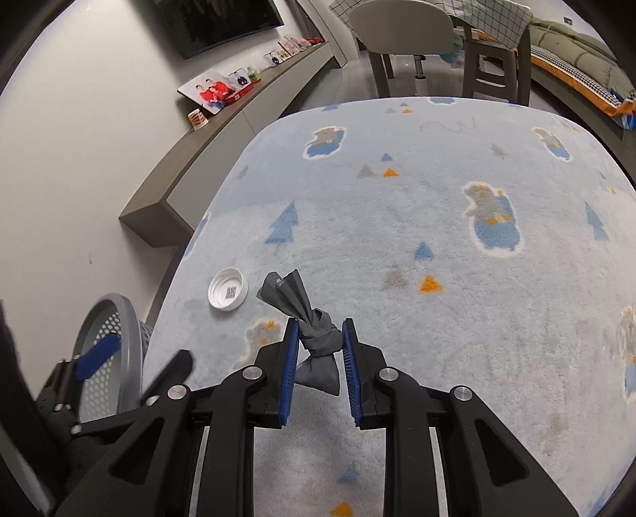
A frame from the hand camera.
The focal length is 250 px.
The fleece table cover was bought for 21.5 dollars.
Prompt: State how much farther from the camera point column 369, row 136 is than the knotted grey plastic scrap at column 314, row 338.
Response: 17.4 cm

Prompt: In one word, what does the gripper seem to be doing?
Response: Grasping

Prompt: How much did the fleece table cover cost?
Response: The fleece table cover cost 21.5 dollars.

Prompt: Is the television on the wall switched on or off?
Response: The television looks switched off, with a dark screen.

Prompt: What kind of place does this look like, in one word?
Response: Home

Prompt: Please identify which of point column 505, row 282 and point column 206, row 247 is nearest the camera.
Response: point column 505, row 282

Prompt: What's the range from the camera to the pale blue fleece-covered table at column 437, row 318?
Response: 15.3 cm

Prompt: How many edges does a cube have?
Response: Twelve edges

